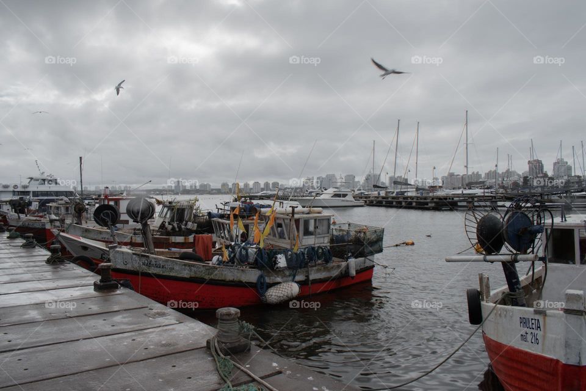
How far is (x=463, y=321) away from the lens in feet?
43.4

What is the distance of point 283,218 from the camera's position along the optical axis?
51.2 feet

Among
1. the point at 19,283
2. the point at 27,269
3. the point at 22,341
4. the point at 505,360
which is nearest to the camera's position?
the point at 22,341

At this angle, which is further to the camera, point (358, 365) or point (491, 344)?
point (358, 365)

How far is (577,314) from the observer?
612cm

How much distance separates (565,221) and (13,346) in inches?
438

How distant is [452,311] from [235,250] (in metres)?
8.31

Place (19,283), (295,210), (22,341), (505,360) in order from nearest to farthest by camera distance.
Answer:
(22,341) < (505,360) < (19,283) < (295,210)

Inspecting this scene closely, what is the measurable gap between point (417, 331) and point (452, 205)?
71.0 m

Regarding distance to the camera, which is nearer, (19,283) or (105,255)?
(19,283)

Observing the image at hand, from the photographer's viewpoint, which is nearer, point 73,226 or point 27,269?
point 27,269

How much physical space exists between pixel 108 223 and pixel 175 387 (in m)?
8.81

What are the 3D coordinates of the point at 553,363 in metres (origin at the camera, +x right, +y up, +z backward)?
(4.37, -2.81, -6.43)

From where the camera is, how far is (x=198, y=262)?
1382 centimetres

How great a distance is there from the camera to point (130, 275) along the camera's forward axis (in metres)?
12.4

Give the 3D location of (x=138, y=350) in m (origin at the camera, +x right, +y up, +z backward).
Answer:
(-2.15, -2.17, -5.36)

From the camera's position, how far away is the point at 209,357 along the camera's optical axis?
17.0 ft

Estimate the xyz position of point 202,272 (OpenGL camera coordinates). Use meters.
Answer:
(-3.01, -2.56, -12.73)

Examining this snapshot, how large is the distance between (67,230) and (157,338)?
17.3 meters

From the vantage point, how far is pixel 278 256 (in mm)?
14078

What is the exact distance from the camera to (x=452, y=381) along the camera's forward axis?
30.1ft

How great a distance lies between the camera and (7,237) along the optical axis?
1944 cm

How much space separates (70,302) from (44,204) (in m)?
36.2
